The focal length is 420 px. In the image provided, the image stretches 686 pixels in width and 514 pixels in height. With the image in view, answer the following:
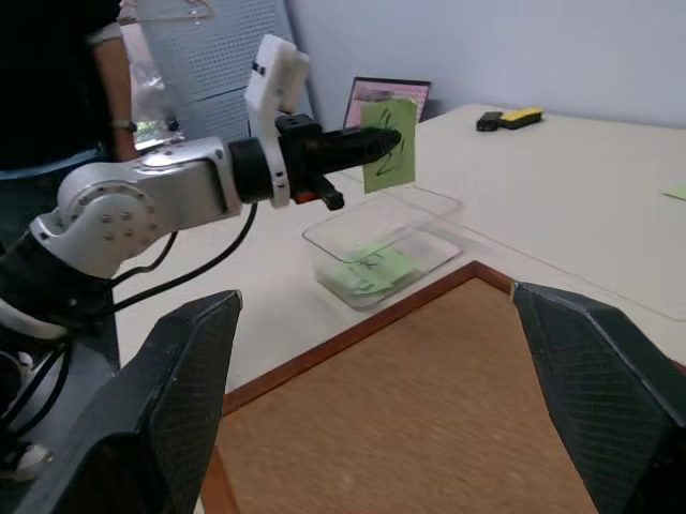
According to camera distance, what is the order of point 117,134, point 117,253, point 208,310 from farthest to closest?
point 117,134
point 117,253
point 208,310

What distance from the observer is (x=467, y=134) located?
766 millimetres

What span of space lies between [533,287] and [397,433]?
7.82 inches

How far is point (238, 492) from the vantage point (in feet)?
0.834

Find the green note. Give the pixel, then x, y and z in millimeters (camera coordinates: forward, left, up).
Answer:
(390, 157), at (331, -43, 79)

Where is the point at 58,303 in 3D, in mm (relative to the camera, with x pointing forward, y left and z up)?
(271, 179, -29)

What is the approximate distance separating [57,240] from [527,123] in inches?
29.27

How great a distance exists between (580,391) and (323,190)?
239mm

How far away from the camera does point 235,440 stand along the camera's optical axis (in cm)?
28.6

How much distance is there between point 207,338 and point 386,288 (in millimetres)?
334

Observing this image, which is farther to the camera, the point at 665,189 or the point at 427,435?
the point at 665,189

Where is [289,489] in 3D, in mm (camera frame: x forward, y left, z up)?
(248, 27, -137)

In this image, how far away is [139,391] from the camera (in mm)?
61

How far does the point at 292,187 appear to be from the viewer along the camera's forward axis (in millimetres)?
297

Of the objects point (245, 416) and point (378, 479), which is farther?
point (245, 416)

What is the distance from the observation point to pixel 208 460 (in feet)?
0.255

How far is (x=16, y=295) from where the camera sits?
26.2 cm

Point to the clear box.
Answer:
(383,247)

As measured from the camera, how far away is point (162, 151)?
0.286m
